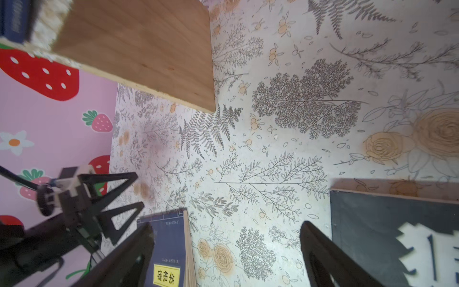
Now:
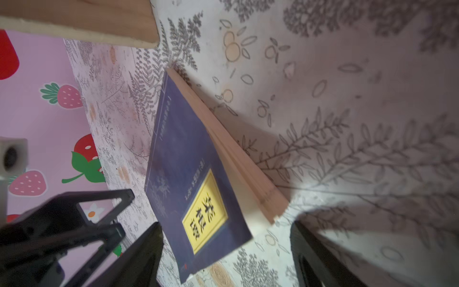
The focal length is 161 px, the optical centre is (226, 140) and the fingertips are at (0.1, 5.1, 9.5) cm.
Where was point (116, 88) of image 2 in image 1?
[166, 126]
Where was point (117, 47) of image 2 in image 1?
[180, 105]
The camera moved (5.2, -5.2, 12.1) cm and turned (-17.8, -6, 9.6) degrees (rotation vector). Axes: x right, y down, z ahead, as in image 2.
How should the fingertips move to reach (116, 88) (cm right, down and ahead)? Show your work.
In image 1: (166, 126)
Lens distortion: small
Corrected for the turn = (166, 126) rotated by (17.8, 6, -9.6) degrees = (175, 84)
Parallax in x = 175 − 116 = 59 px
Pixels from centre = 175 − 226 = -51 px
Depth = (focal length × move right − pixels from centre × move ahead) ÷ parallax = (161 × 5.2 − (-51) × 12.1) ÷ 59 = (837.2 − (-617.1)) ÷ 59 = 1454.3 ÷ 59 = 24.6 cm
Right of the camera ≈ -16.9 cm
Down from the camera ≈ -7.4 cm
Offset = (right, down, depth) − fingertips = (-16.9, -7.4, 24.6) − (0.1, 5.1, 9.5) = (-17.0, -12.5, 15.1) cm
Would the fingertips close on that exact spot? no
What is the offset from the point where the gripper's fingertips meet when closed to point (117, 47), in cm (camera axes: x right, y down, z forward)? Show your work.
In image 1: (180, 105)
Lens distortion: small
Corrected for the turn = (180, 105) rotated by (17.8, 6, -9.6) degrees = (184, 57)
Parallax in x = 184 − 117 = 67 px
Pixels from centre = 184 − 226 = -42 px
Depth = (focal length × move right − pixels from centre × move ahead) ÷ parallax = (161 × 5.2 − (-42) × 12.1) ÷ 67 = (837.2 − (-508.2)) ÷ 67 = 1345.4 ÷ 67 = 20.1 cm
Right of the camera ≈ -13.7 cm
Down from the camera ≈ -10.9 cm
Offset = (right, down, depth) − fingertips = (-13.7, -10.9, 20.1) − (0.1, 5.1, 9.5) = (-13.8, -16.0, 10.6) cm
Would the fingertips close on that exact spot? no
